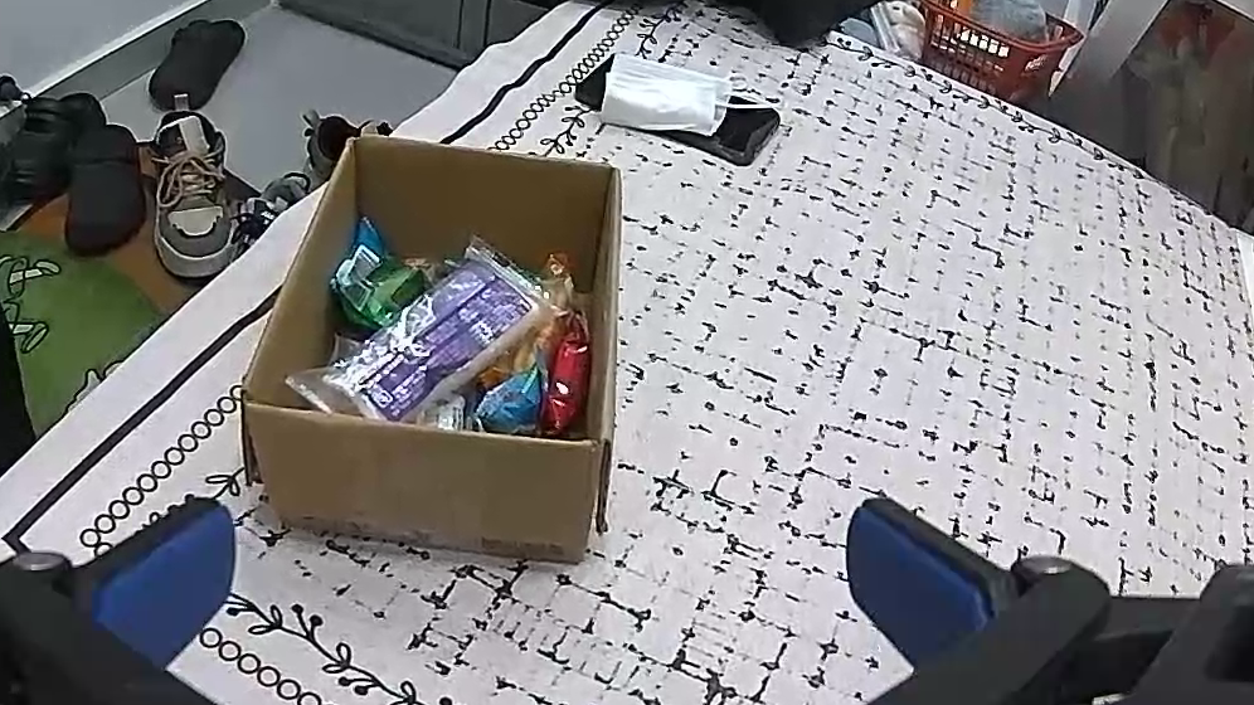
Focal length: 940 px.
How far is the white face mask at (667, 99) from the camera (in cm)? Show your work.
Actual size ≈ 9.5 cm
Edges: (606, 86), (725, 113)
Size in the image = √((725 − 606)² + (113 − 86)²) = 122 px
Depth = focal length × actual size ÷ size in the image = 940 × 9.5 ÷ 122 = 73.2 cm
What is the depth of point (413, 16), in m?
1.707
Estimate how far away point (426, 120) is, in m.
0.699
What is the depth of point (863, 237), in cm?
65.1
